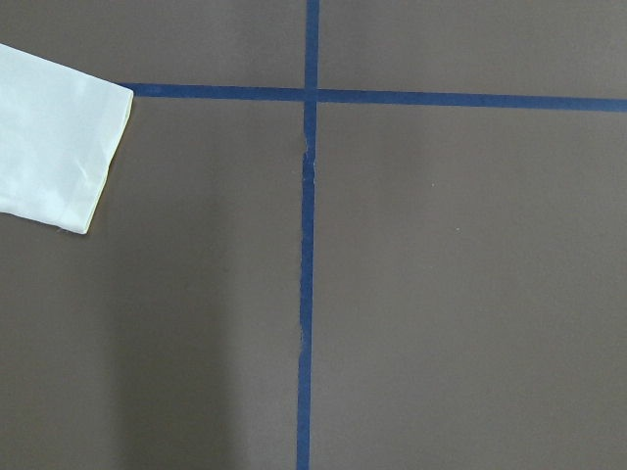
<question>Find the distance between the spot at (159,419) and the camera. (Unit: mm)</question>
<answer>348</answer>
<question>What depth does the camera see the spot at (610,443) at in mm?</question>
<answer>364</answer>
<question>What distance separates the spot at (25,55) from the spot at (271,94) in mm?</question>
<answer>188</answer>
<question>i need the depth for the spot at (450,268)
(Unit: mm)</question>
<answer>357</answer>
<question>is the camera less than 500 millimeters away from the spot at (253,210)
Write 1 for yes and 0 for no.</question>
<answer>1</answer>
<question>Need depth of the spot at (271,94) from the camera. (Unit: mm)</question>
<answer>351</answer>
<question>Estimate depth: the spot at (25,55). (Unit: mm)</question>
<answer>342</answer>
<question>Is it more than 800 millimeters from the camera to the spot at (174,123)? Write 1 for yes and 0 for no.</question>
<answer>0</answer>
